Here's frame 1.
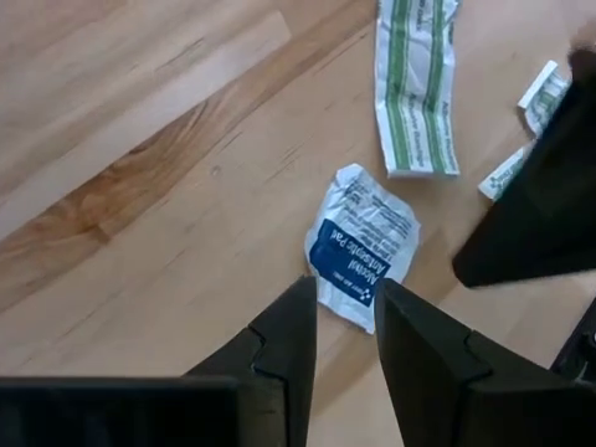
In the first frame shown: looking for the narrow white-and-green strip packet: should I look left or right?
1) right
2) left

1

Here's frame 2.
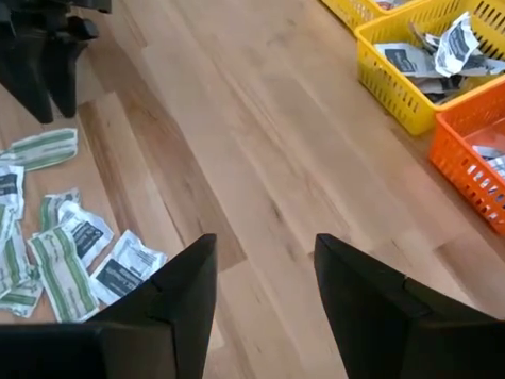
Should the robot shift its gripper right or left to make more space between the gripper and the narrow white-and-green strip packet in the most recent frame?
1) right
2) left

1

